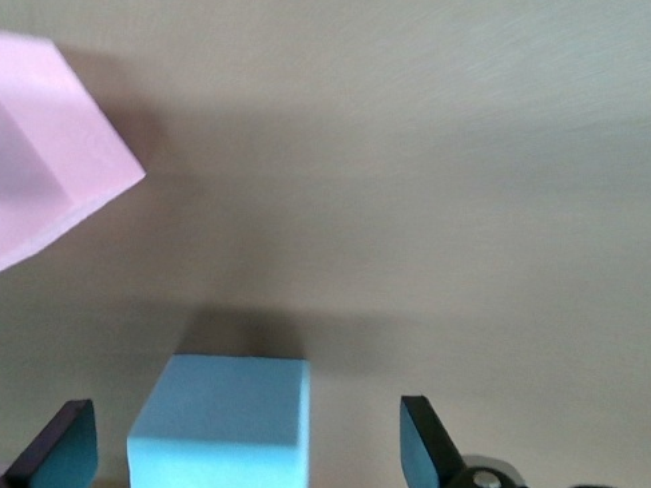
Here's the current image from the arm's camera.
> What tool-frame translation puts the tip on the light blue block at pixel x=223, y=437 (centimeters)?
It's 1 centimetre left, 1 centimetre down and 0 centimetres back.
